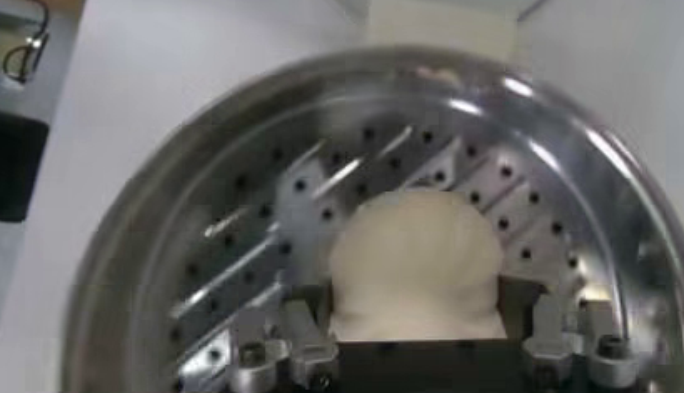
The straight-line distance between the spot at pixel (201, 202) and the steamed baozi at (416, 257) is 14 cm.
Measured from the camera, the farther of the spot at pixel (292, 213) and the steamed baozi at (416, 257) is the spot at pixel (292, 213).
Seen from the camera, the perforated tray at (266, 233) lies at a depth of 32 cm.
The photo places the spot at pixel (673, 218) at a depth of 25 cm.
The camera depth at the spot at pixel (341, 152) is 32 cm.
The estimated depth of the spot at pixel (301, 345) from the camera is 16 cm.
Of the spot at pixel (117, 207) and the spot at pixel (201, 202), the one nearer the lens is the spot at pixel (117, 207).
